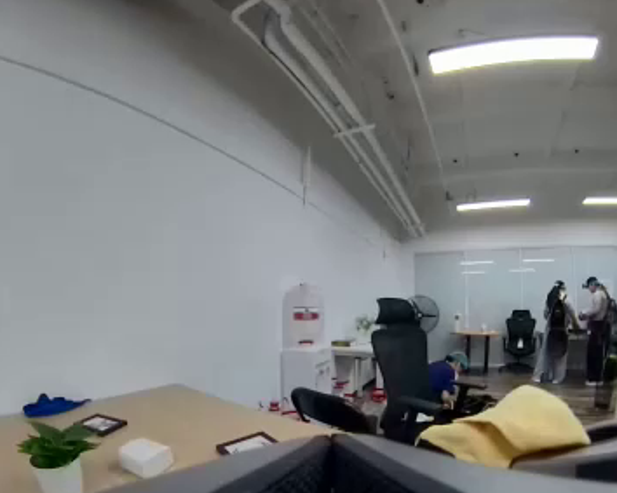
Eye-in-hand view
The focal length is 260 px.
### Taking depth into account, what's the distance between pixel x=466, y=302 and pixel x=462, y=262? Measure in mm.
Around 800 mm, point to point.

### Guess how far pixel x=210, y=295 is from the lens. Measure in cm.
It's 145.6 cm away.

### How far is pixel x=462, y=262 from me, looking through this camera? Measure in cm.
The camera is 475.2 cm from pixel x=462, y=262.

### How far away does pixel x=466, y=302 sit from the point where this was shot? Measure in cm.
447.0 cm, roughly.

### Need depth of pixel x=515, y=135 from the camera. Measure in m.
Pixel x=515, y=135 sits about 3.560 m away.

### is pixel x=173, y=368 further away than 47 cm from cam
Yes

